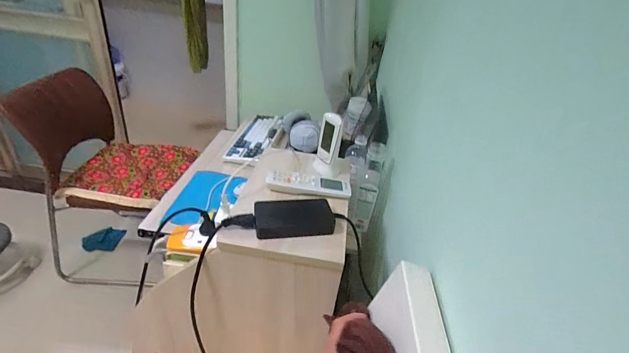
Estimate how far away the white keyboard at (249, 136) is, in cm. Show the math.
Endpoints: (274, 116), (236, 162)
True size: about 21.6 cm
Apparent size = sqrt((274 - 236)^2 + (162 - 116)^2) = 60 px
Focal length: about 340 px
Depth = focal length * true size / apparent size = 340 * 21.6 / 60 = 122.4 cm
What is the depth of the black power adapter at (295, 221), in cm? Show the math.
Endpoints: (254, 221), (334, 216)
True size: about 13.2 cm
Apparent size = sqrt((334 - 254)^2 + (221 - 216)^2) = 80 px
Depth = focal length * true size / apparent size = 340 * 13.2 / 80 = 56.1 cm
